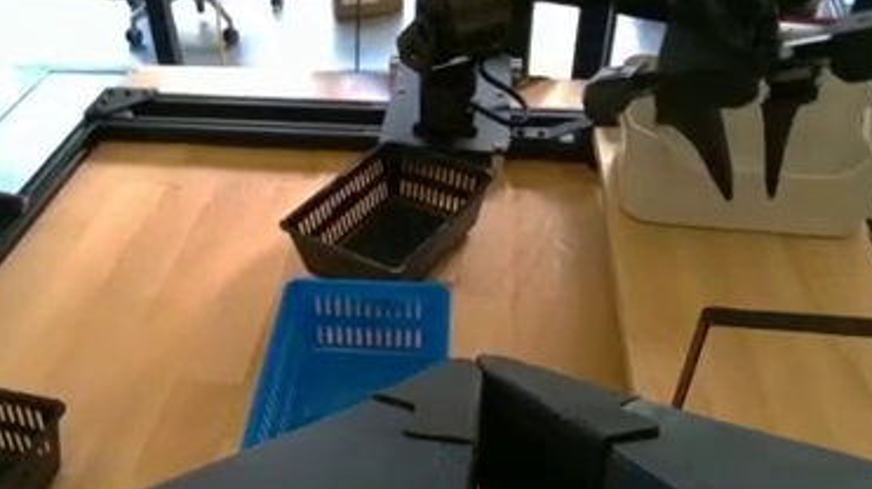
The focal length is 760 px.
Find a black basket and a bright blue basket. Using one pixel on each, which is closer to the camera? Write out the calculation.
Black basket: pixel (377, 229), depth ≈ 70.7 cm
Bright blue basket: pixel (360, 330), depth ≈ 56.8 cm
Compare the depths: 56.8 < 70.7
Answer: bright blue basket
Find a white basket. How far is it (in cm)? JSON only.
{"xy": [847, 146], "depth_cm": 58.4}
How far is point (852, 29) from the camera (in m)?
0.433
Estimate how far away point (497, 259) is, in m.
0.665
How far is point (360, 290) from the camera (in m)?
0.553
